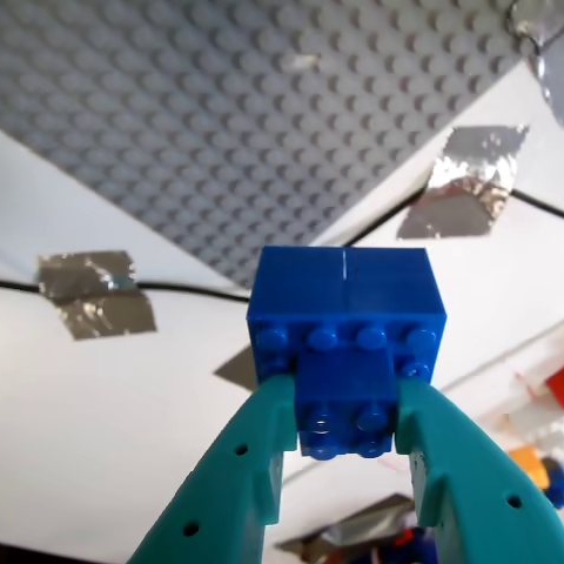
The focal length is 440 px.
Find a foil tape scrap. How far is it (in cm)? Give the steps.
Pixel: (94, 294)
Edge pixels: (48, 299), (139, 289)
Apparent span = √((139 - 48)² + (299 - 289)²) = 92 px
Actual span ≈ 3.4 cm
Depth = focal length · actual span / apparent span = 440 · 3.4 / 92 = 16.3 cm
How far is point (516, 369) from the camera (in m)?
0.256
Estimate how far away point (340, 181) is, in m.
0.158
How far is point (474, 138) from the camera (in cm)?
16.2
